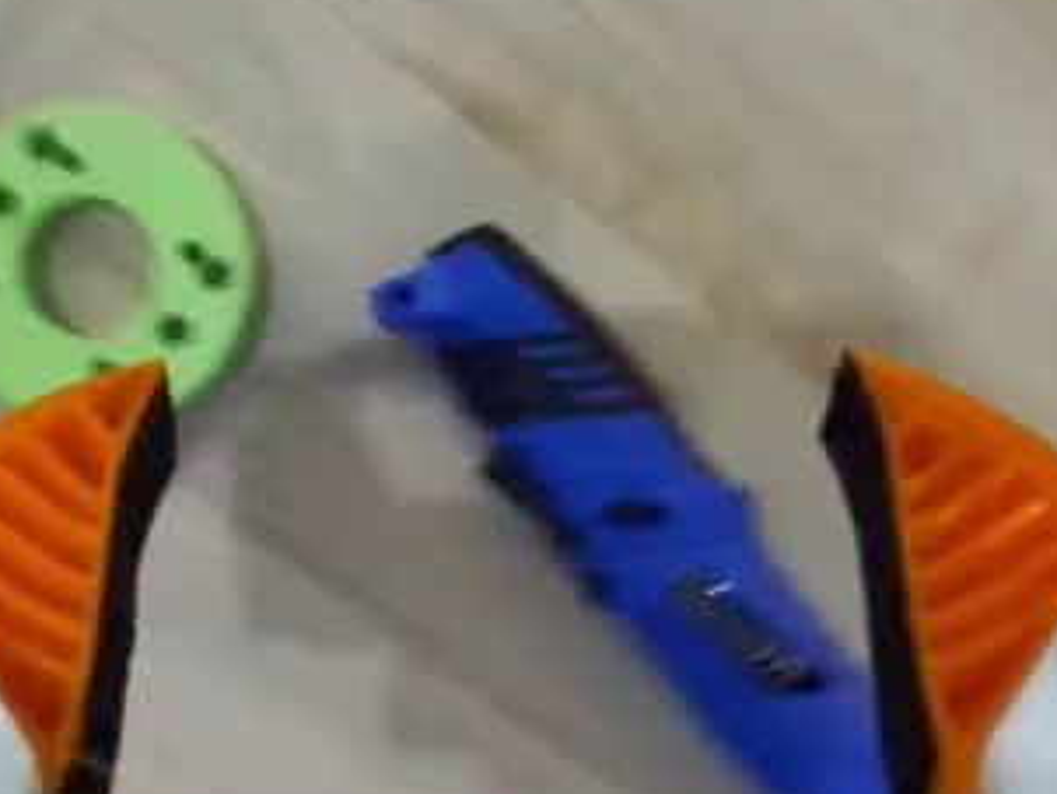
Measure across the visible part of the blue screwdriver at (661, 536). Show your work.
Real size: about 5.1 cm
Edge pixels: (588, 599), (729, 479)
Size in pixels = sqrt((729 - 588)^2 + (599 - 479)^2) = 185 px
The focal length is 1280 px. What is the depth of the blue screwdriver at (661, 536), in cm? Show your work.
Distance = focal length * real size / size in pixels = 1280 * 5.1 / 185 = 35.3 cm
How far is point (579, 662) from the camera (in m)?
0.38
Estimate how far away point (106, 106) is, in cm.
36.5
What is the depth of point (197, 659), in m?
0.37
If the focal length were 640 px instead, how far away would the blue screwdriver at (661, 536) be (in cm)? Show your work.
Distance = focal length * real size / size in pixels = 640 * 5.1 / 185 = 17.6 cm
